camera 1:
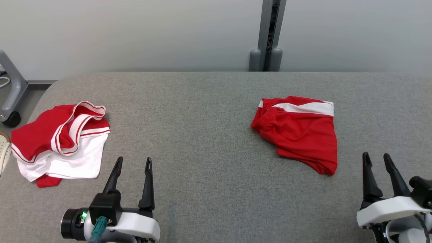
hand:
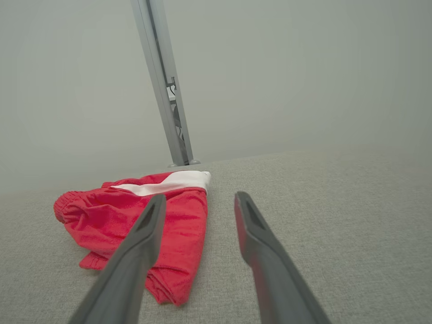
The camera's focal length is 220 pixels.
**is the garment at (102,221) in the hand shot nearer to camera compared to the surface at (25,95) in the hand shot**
yes

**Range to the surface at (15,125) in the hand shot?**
about 63.7 cm

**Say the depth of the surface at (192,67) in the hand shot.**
about 61.0 cm

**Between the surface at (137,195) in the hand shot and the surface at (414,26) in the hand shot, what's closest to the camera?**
the surface at (137,195) in the hand shot

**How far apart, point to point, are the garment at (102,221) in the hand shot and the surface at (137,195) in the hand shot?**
about 5.2 cm

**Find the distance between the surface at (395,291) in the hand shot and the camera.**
about 17.1 cm

